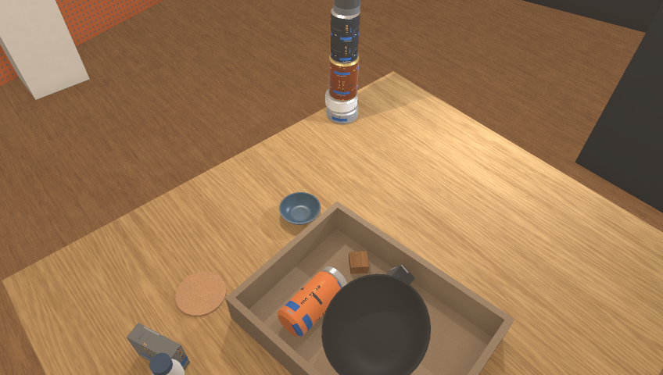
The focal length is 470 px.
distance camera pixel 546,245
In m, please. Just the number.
0.997
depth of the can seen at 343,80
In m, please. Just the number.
1.161
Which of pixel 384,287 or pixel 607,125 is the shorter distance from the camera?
pixel 384,287
